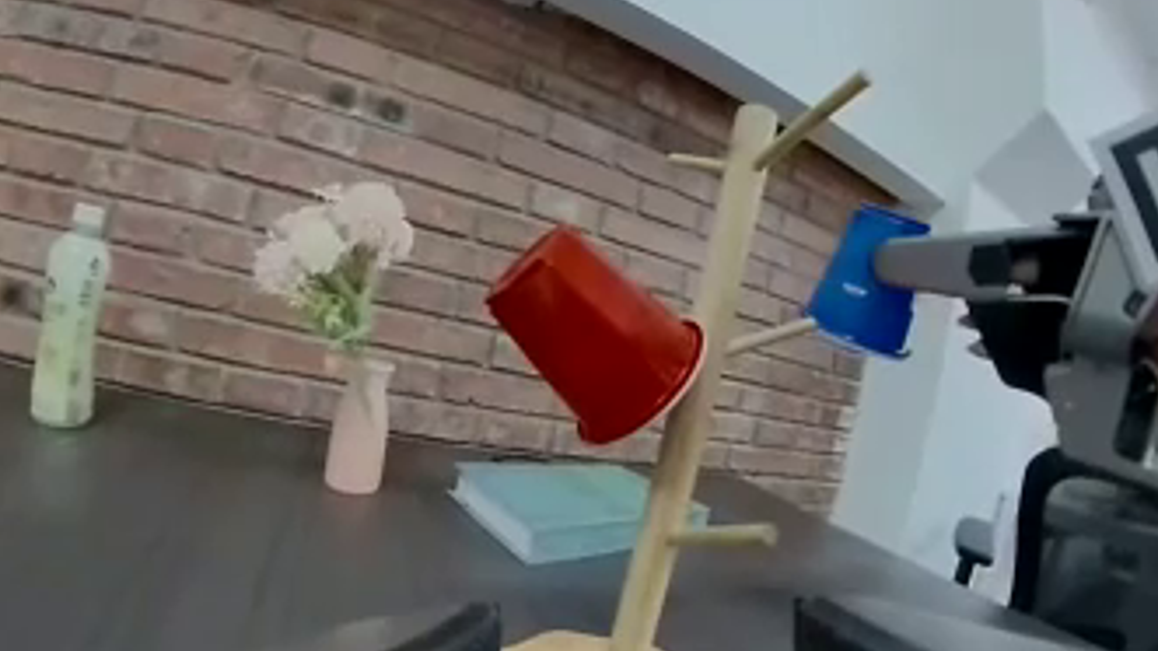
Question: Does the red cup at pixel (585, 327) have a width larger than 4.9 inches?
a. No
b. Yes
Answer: a.

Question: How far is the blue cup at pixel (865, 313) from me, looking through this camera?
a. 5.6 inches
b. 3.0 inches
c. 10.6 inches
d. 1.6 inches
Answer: c.

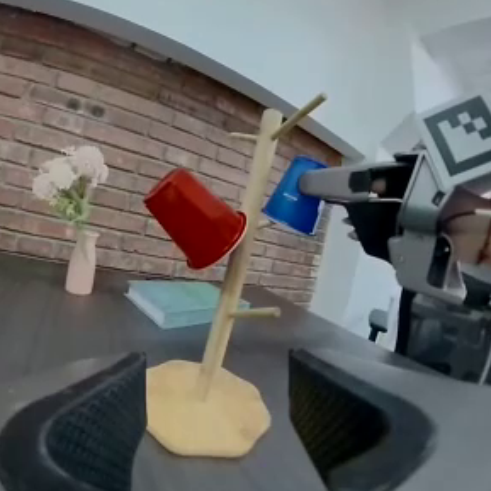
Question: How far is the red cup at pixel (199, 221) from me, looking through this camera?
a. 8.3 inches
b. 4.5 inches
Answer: a.

